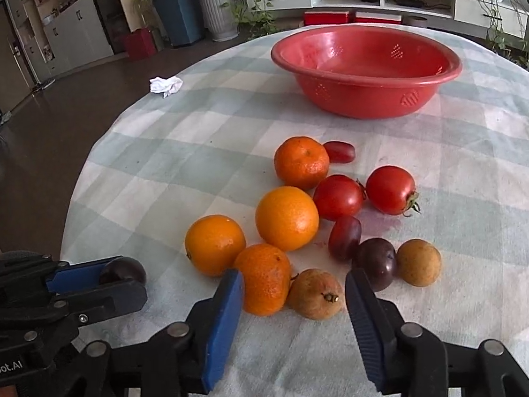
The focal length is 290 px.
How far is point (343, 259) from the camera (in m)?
0.167
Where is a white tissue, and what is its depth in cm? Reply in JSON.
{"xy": [170, 85], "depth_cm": 36.0}
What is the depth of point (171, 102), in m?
0.347
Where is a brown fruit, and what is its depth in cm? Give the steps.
Location: (316, 295)
Opposite edges: (309, 318), (325, 271)
Apparent size = √((325 − 309)² + (318 − 271)²) = 50 px
Actual size ≈ 2.5 cm
Depth = focal length × actual size ÷ apparent size = 290 × 2.5 ÷ 50 = 14.5 cm
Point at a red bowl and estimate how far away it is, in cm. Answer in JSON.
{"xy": [392, 87], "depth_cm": 19.5}
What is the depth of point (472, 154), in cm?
21.8
